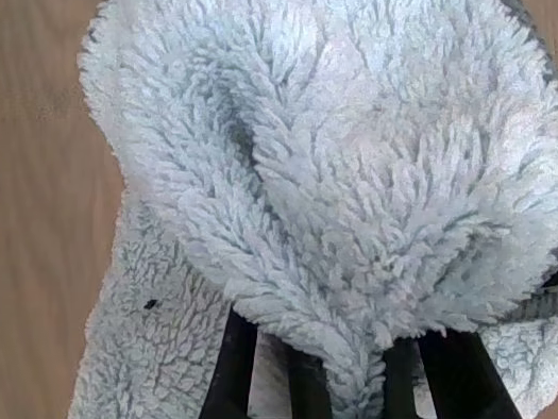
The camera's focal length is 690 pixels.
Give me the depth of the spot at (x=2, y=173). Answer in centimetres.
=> Somewhere near 30.9 cm.
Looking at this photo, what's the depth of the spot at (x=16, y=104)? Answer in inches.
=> Roughly 11.9 in.
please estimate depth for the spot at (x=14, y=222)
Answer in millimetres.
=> I'd say 314 mm.
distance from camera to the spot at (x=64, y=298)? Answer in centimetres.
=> About 32.3 cm from the camera.
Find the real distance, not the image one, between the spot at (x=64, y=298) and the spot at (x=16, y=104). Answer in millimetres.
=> My estimate is 91 mm.
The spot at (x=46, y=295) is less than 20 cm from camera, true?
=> no
